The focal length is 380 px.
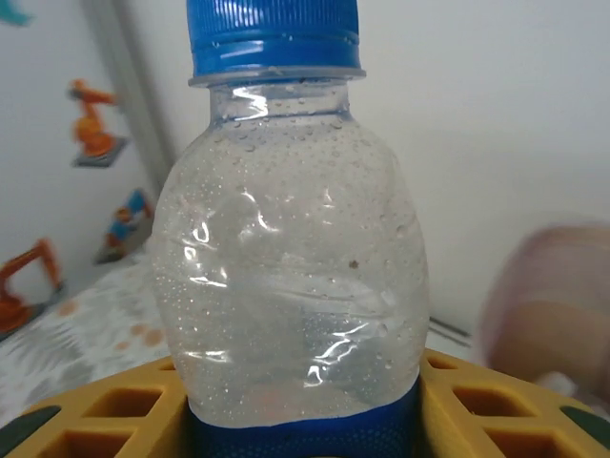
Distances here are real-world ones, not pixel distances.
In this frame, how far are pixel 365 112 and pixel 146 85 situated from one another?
21.00 inches

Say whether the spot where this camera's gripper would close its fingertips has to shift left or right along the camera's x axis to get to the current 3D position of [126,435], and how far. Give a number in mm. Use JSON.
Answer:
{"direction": "left", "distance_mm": 29}

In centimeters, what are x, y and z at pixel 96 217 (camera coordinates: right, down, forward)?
(-46.8, -2.5, 83.5)

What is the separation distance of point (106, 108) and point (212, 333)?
862 mm

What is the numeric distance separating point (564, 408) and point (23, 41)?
842 millimetres

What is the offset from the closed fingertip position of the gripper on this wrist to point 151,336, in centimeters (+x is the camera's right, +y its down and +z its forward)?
(-28.0, 16.1, 58.1)

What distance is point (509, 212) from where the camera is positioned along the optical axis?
0.491 m

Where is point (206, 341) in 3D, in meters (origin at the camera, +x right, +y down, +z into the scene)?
(-0.015, 0.018, 0.058)

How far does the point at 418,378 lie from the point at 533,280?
391 mm

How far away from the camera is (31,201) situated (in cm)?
71.7

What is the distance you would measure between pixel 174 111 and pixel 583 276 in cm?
78.4

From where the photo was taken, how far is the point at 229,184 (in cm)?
6.0

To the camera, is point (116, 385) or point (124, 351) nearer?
point (116, 385)

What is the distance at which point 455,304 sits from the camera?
0.644 metres

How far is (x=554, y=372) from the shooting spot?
41.4cm

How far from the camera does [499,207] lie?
0.496m

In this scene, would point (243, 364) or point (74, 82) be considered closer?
point (243, 364)

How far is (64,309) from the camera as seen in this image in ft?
2.431

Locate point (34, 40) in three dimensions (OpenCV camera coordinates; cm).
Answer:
(-46.6, -32.2, 63.9)

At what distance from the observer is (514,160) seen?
45.1 centimetres

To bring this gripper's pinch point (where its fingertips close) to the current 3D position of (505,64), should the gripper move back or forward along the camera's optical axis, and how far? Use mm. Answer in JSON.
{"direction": "forward", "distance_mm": 307}

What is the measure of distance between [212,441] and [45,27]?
2.706 ft

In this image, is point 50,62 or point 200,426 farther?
point 50,62

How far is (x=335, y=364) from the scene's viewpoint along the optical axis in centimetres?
5.6

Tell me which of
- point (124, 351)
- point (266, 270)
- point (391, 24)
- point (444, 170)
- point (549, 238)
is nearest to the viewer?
point (266, 270)

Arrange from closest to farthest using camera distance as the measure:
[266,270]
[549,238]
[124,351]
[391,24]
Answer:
[266,270] → [549,238] → [391,24] → [124,351]

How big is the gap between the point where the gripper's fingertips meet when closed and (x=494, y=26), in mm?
429
